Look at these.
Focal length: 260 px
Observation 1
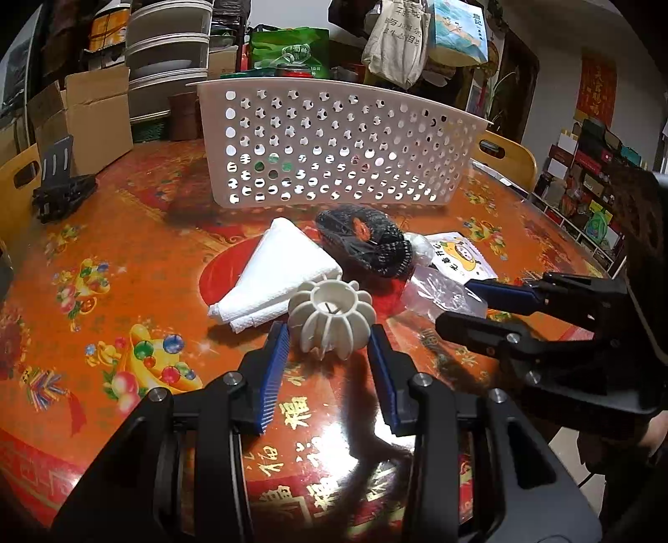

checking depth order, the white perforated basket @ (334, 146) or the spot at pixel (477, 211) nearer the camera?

the white perforated basket @ (334, 146)

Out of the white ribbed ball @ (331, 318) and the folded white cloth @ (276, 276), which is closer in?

the white ribbed ball

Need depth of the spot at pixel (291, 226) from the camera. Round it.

7 in

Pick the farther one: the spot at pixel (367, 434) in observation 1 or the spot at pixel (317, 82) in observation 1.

the spot at pixel (317, 82) in observation 1

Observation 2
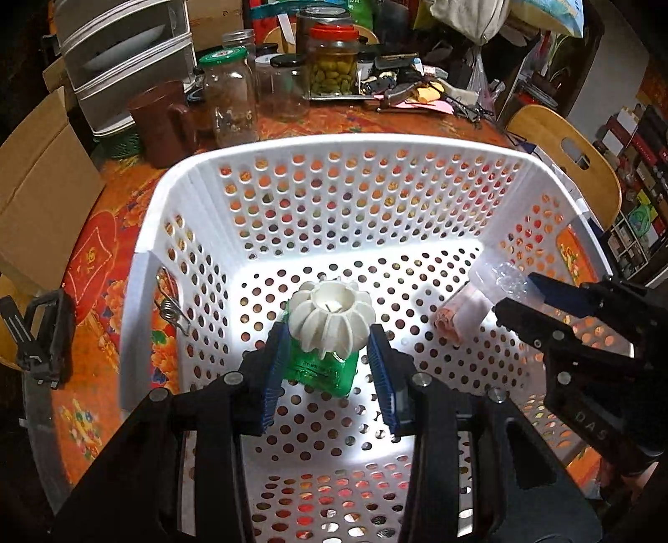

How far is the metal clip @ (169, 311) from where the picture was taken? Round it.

4 in

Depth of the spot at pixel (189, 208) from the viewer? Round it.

5 in

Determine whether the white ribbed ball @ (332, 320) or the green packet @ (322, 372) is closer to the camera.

the white ribbed ball

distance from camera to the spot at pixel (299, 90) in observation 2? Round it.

13 in

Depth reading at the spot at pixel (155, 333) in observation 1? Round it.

5 in

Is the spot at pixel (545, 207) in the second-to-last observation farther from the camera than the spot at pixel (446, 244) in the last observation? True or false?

true

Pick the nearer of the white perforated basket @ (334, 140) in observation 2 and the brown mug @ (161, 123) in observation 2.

the white perforated basket

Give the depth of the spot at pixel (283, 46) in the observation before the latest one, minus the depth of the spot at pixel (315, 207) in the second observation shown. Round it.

26 in

